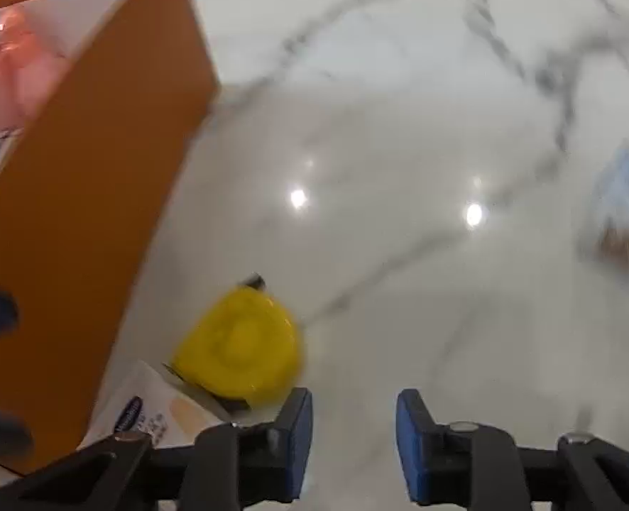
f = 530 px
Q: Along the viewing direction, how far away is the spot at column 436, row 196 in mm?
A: ~274 millimetres
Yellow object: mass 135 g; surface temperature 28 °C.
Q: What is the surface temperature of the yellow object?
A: The yellow object's surface temperature is 28 °C.
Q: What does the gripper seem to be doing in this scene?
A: Reaching toward items on a surface
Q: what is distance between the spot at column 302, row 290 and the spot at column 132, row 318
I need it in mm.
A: ~89 millimetres
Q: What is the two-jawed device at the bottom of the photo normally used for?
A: Grasping and holding objects
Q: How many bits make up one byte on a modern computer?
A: Eight bits
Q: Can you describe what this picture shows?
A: A two-fingered gripper hovers over a shiny white marbled surface with a rounded yellow object, a small white packet and an orange-brown box on it.
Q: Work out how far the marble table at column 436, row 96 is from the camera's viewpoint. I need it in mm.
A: ~321 millimetres
